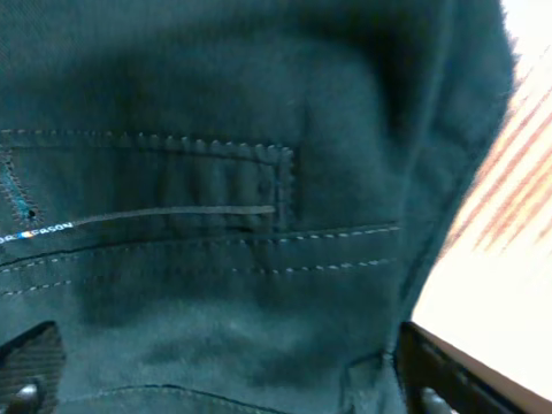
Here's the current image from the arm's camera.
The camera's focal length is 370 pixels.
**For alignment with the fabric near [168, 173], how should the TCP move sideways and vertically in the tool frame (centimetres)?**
1.8 centimetres left, then 3.2 centimetres up

